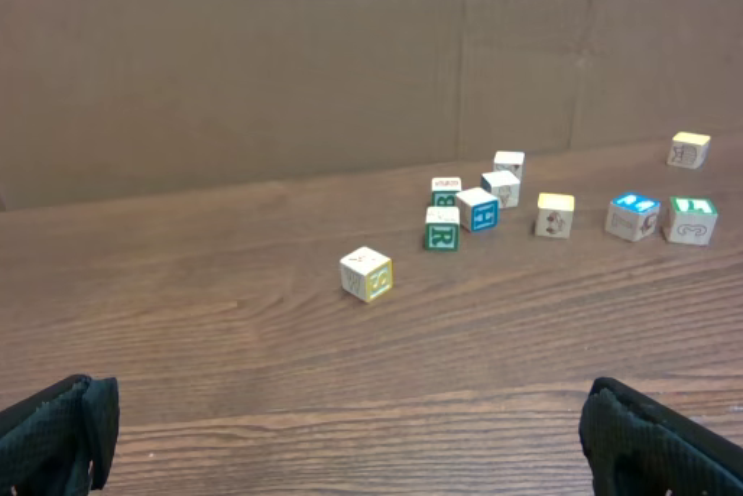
gripper axis vs the cream cube at x=366, y=266: inside 48 millimeters?
Answer:
no
Relative to my gripper, is the white cube at x=694, y=214 on the left or the right?
Answer:
right
how far in front of the tool tip is the cream cube at x=366, y=266, along the approach
Use millimetres. A rough figure will do. Number only.
Answer:
258
How far does the white cube at x=694, y=214 lie from the point of view of this shot in millimetres? A rough figure will do. Number only.
Answer:
396
